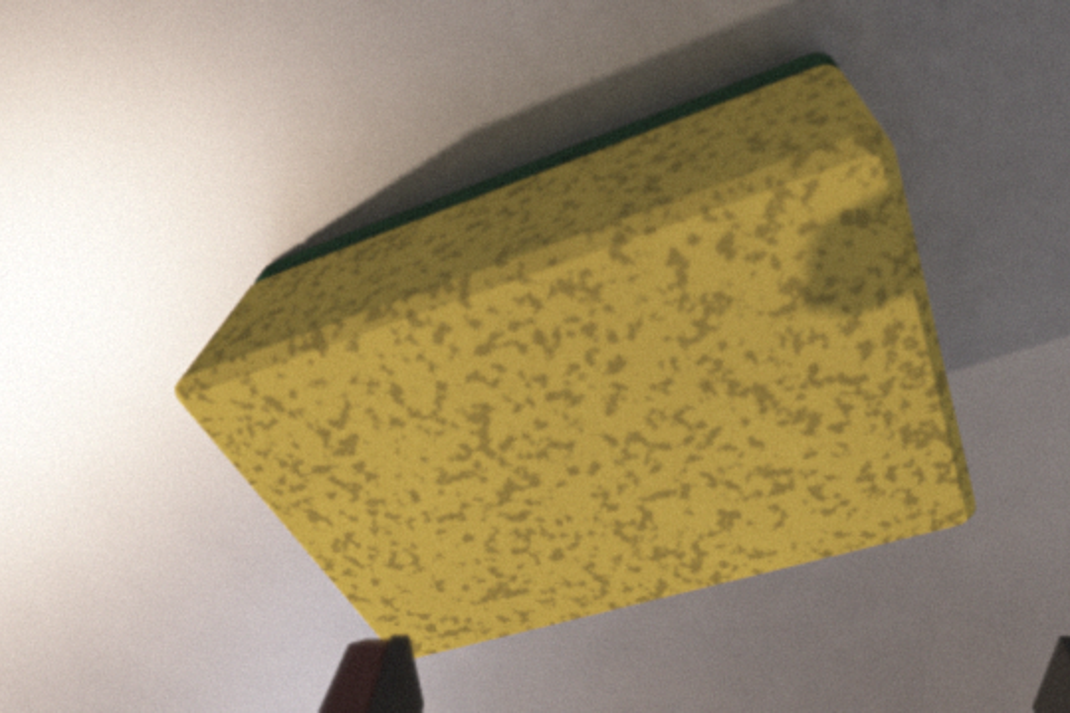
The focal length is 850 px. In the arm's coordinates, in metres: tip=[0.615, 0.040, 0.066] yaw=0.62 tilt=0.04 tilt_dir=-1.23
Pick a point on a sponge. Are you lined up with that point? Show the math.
Sponge: at (603, 373)
Spot straight below the gripper: (704, 441)
Offset right in the picture ≈ -0.014 m
Offset up in the picture ≈ 0.011 m
Picture right, in the arm's axes = (cos(yaw), sin(yaw)) = (cos(0.62), sin(0.62)) = (0.814, 0.581)
Picture up, in the arm's axes = (-sin(yaw), cos(yaw)) = (-0.581, 0.814)
Move = offset right * picture right + offset up * picture up = -0.014 * (0.814, 0.581) + 0.011 * (-0.581, 0.814) = (-0.018, 0.001) m
Target = tip + move = (0.615, 0.040) + (-0.018, 0.001) = (0.597, 0.041) m
Length of the move = sqrt((-0.018)^2 + 0.001^2) = 0.018 m
Lined up (within 0.02 m)? 0.018 < 0.02, so yes
